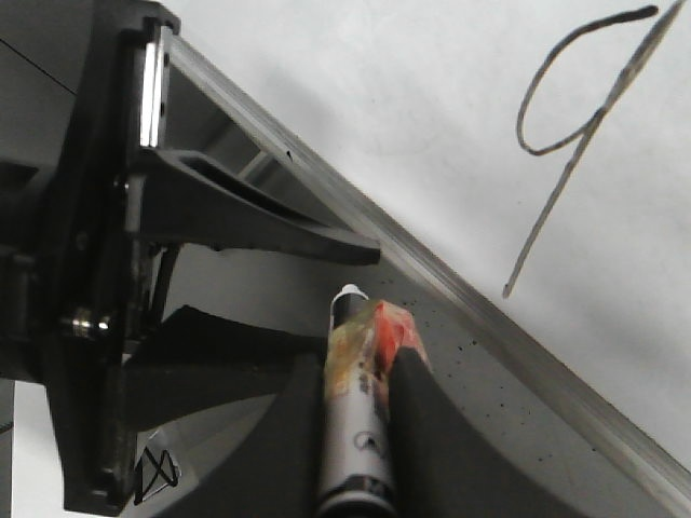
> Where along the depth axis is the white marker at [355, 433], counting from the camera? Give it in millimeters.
Roughly 88 millimeters.
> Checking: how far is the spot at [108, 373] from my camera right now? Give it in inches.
Roughly 6.3 inches.
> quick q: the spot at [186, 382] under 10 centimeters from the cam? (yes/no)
No.
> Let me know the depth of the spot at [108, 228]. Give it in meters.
Roughly 0.157 meters.
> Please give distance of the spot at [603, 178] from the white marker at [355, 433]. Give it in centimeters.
Roughly 13.3 centimeters.
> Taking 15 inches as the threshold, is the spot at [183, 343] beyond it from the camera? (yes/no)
No.
